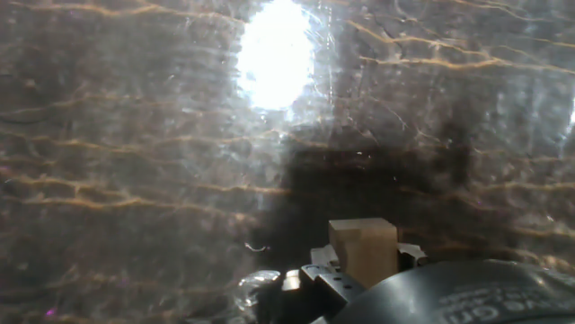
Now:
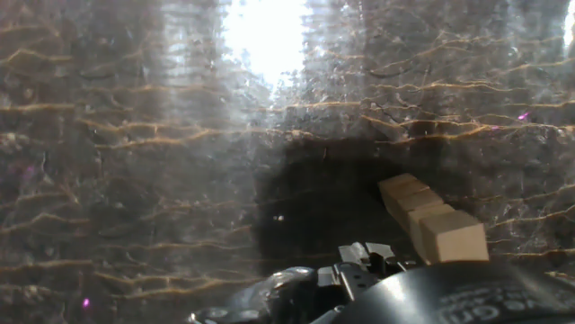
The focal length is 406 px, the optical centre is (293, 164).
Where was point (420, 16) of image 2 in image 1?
[394, 111]
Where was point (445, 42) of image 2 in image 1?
[418, 143]
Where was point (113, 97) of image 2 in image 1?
[33, 147]
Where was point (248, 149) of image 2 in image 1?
[181, 227]
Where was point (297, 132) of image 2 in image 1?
[240, 216]
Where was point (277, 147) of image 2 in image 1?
[214, 228]
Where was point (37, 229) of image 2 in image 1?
out of view
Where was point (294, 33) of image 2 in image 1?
[251, 108]
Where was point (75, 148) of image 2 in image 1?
out of view
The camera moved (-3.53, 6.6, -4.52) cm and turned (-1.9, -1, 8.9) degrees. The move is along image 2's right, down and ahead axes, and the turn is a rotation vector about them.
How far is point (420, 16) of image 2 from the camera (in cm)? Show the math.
Match in image 1: (394, 111)
Lens distortion: small
Without the rotation = (394, 111) rotated by (1.9, 1, -8.9) degrees = (392, 81)
Disparity in y = 81 − 16 = 65 px
Pixels from centre = 81 − 164 = -83 px
Depth = (focal length × move down − pixels from centre × move ahead) / disparity = (406 × 6.6 − (-83) × (-4.52)) / 65 = (2679.6 − 375.16) / 65 = 2304.44 / 65 = 35.5 cm
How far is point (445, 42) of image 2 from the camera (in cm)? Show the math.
Match in image 1: (418, 143)
Lens distortion: small
Without the rotation = (418, 143) rotated by (1.9, 1, -8.9) degrees = (420, 110)
Disparity in y = 110 − 42 = 68 px
Pixels from centre = 110 − 164 = -54 px
Depth = (focal length × move down − pixels from centre × move ahead) / disparity = (406 × 6.6 − (-54) × (-4.52)) / 68 = (2679.6 − 244.08) / 68 = 2435.52 / 68 = 35.8 cm
